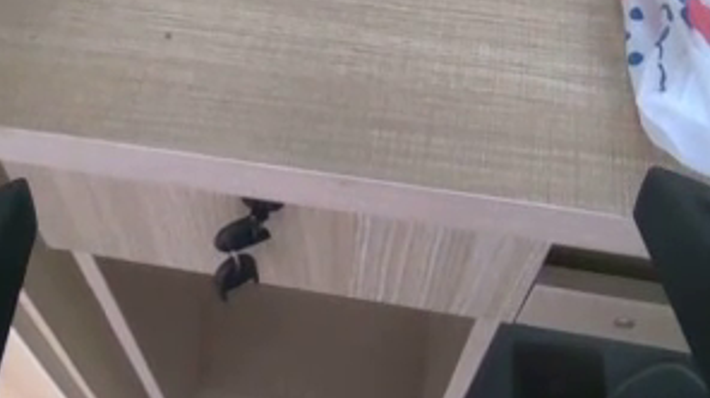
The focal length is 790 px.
Which is further into the scene, the spot at pixel column 416, row 262 or the spot at pixel column 588, row 212? Answer: The spot at pixel column 416, row 262.
What's the distance from my viewpoint to the spot at pixel column 346, row 216, in cm? Answer: 41.1 cm.
distance camera the spot at pixel column 106, row 262
In cm, please. Answer: 56.5 cm.
Is the spot at pixel column 94, row 159 out past 20 cm from the camera? Answer: Yes.
between the spot at pixel column 305, row 70 and the spot at pixel column 516, row 300 which is further from camera Answer: The spot at pixel column 516, row 300.
